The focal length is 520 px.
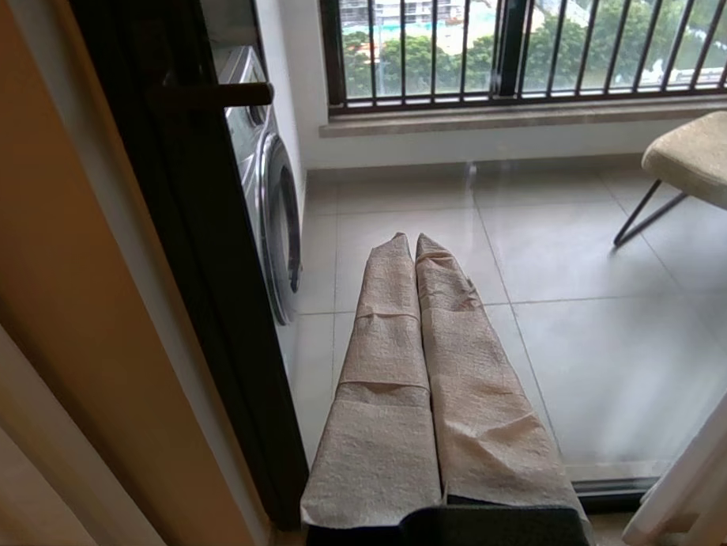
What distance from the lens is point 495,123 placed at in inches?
81.49

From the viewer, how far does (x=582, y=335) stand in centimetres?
155.0

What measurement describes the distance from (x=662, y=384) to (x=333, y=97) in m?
1.566

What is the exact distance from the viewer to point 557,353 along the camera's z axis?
1.516 m

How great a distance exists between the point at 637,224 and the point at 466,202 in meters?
0.624

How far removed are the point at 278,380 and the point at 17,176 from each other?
46.4cm

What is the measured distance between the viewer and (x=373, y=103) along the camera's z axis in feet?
7.050

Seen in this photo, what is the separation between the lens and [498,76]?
6.842 feet

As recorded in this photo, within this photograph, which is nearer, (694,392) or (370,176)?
(694,392)

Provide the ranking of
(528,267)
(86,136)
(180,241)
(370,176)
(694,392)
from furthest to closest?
(370,176)
(528,267)
(694,392)
(180,241)
(86,136)

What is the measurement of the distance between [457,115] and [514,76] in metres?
0.280

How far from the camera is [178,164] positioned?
0.575 metres

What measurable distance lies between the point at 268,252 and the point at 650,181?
1710 mm

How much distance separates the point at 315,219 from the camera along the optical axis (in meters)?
2.021

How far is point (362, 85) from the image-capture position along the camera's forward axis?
2111mm

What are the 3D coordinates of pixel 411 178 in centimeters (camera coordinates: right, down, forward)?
(20.2, -39.1, 218.0)

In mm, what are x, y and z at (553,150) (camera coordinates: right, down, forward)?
(785, -501, 2138)

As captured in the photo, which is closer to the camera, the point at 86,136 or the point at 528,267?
the point at 86,136

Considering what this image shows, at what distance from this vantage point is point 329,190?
2.159 meters

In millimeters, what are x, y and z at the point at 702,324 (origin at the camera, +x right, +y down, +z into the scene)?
(1028, 158, 1547)

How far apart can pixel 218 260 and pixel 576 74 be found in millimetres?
1915

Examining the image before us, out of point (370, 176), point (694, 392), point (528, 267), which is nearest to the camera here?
point (694, 392)
